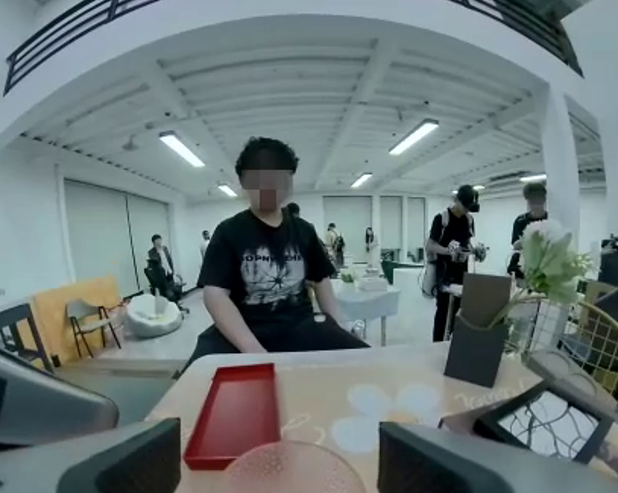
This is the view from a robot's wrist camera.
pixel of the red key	can't see any red key
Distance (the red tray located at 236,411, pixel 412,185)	5.9 m
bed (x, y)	not in frame
